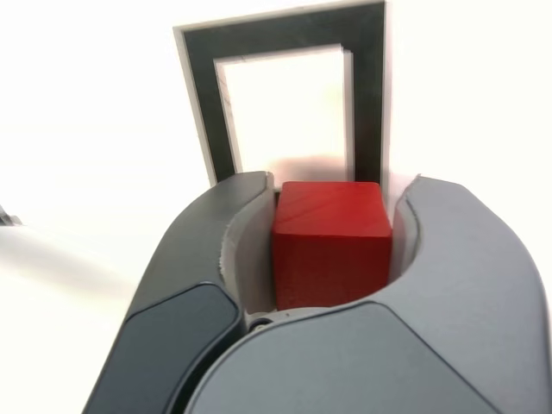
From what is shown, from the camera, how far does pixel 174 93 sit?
0.17 metres

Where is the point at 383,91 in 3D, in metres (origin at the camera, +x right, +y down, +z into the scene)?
(0.051, -0.054, 0.157)

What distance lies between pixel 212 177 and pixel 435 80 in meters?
0.12

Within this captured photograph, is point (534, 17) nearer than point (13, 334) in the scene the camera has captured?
Yes

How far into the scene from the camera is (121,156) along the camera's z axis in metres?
0.20

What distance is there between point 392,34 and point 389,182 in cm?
7.1

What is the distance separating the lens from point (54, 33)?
171mm

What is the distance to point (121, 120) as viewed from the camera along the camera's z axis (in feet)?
0.62

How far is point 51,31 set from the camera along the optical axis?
0.561 feet

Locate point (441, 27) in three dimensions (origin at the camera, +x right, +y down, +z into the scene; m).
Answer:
(0.070, -0.076, 0.140)

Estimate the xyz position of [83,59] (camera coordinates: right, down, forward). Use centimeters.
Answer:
(-10.0, -7.8, 17.5)

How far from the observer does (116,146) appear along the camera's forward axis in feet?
0.65

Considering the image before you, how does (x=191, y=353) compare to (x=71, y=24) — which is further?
(x=71, y=24)

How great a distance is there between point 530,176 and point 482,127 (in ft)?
0.12

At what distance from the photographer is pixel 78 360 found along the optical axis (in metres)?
0.33

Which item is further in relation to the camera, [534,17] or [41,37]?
[41,37]

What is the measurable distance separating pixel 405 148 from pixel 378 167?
1.6cm

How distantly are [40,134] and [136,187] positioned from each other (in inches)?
2.57

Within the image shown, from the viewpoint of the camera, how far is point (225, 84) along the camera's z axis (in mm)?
168

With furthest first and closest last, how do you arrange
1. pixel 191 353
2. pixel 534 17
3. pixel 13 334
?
pixel 13 334, pixel 534 17, pixel 191 353

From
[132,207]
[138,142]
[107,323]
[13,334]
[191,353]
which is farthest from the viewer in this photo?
[13,334]

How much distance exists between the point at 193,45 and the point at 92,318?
0.24 metres

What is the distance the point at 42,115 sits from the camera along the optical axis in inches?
7.72
